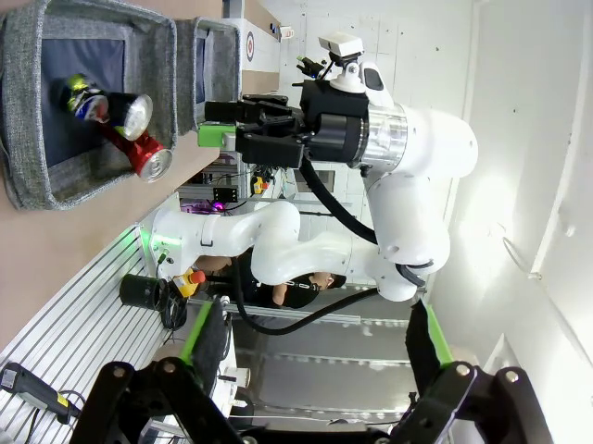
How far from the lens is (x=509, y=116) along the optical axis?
97.21 inches

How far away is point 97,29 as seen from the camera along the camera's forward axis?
1.121 ft

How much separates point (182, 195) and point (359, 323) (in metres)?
2.608

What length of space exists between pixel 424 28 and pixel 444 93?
774 mm

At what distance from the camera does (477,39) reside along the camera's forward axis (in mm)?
2922

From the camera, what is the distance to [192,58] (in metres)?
0.506

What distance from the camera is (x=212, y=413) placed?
0.079 meters

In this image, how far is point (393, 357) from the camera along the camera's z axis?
130.72 inches

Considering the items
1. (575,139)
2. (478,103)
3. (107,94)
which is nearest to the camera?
(107,94)

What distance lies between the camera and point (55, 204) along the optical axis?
0.262 metres

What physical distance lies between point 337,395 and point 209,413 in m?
3.213

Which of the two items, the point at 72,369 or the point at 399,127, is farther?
the point at 72,369

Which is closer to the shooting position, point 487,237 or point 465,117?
point 487,237

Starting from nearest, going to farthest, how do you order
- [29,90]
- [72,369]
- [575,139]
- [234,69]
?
1. [29,90]
2. [72,369]
3. [234,69]
4. [575,139]

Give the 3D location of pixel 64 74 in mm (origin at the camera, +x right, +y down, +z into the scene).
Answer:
(-290, -186, 309)

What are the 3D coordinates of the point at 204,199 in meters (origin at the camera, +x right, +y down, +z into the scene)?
(-0.592, -0.163, 2.008)

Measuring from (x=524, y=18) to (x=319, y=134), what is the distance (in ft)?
9.837

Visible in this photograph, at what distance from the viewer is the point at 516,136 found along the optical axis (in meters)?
2.356

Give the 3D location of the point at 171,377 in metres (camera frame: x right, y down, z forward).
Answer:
(-0.039, 0.047, 0.091)

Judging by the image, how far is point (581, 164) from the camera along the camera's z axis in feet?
5.071

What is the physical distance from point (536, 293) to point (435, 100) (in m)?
2.345

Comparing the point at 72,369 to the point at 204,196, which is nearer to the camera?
the point at 72,369

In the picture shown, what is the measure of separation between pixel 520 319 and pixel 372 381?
1.559 metres
